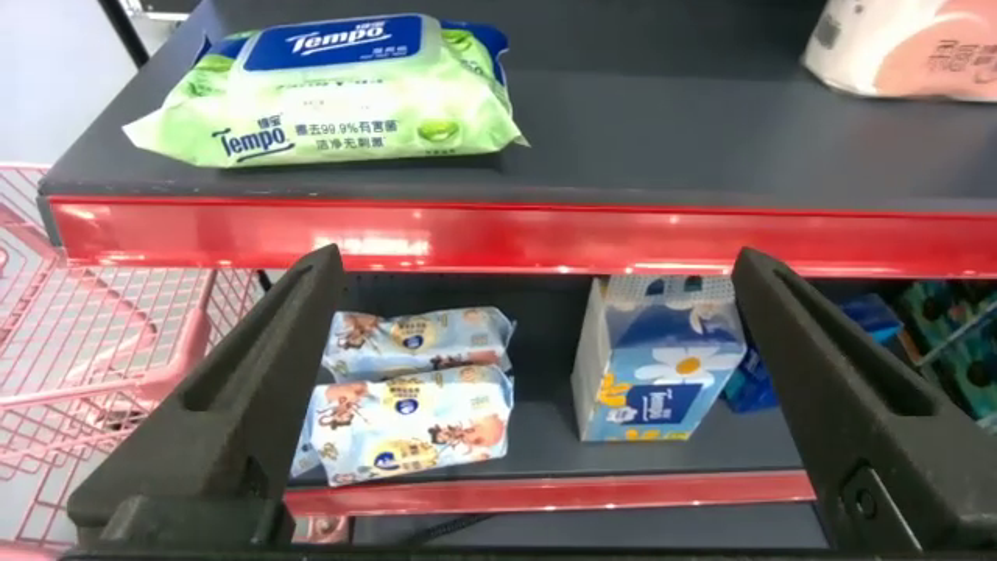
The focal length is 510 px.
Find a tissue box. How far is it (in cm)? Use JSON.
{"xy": [659, 357], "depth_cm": 50.0}
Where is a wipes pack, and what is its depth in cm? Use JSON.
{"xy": [421, 421], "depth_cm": 53.4}
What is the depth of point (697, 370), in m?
0.520
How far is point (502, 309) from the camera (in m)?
0.761
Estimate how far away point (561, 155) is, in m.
0.311
